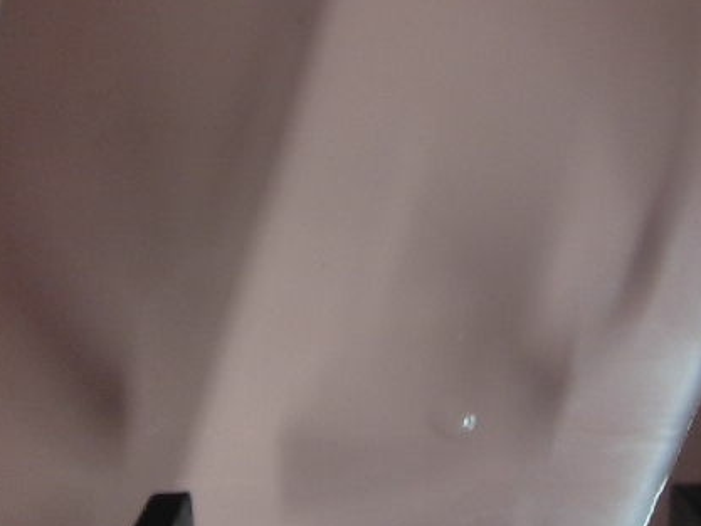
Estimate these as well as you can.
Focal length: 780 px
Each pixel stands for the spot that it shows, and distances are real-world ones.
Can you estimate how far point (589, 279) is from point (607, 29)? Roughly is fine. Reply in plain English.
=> The segment joining point (607, 29) and point (589, 279) has a length of 5 centimeters.
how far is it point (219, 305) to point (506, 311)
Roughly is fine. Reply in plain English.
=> The distance of point (219, 305) from point (506, 311) is about 6 centimeters.
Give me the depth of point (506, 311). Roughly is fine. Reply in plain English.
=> Along the camera's viewing axis, point (506, 311) is 16 centimeters out.
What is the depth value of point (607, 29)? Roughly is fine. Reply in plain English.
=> The camera's distance to point (607, 29) comes out to 15 centimeters.
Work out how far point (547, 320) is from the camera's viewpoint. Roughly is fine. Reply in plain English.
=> In this image, the depth of point (547, 320) is roughly 16 centimeters.
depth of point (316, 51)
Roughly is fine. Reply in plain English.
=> The photo places point (316, 51) at a depth of 15 centimeters.
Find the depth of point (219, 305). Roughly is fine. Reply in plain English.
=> Along the camera's viewing axis, point (219, 305) is 16 centimeters out.
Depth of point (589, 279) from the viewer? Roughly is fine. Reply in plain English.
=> The camera's distance to point (589, 279) comes out to 16 centimeters.
